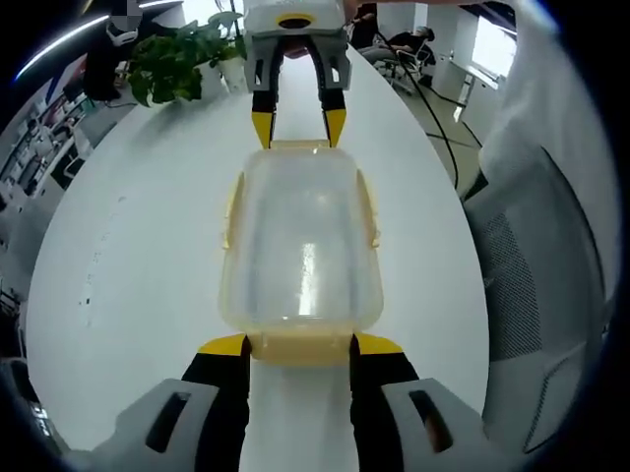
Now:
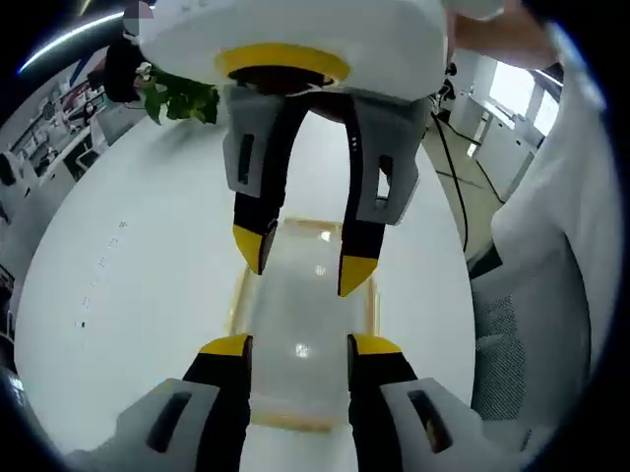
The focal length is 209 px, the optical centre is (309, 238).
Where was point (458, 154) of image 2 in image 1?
[444, 117]
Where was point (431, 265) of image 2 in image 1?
[421, 189]
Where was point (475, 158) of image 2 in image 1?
[462, 120]
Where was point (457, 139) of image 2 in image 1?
[441, 102]
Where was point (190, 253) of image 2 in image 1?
[187, 205]
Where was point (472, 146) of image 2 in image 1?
[458, 108]
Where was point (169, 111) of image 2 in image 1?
[154, 97]
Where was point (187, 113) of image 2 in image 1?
[172, 94]
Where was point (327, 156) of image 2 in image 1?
[309, 111]
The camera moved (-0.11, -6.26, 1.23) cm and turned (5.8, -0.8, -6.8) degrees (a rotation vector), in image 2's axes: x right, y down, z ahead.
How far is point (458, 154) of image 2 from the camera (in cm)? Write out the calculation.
Same point in image 1: (444, 117)
Lens distortion: too large to triangulate
Depth by eye ≈ 196.0 cm
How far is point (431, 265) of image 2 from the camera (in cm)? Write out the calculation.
Same point in image 1: (421, 189)
Lens distortion: too large to triangulate
Depth by eye ≈ 25.5 cm
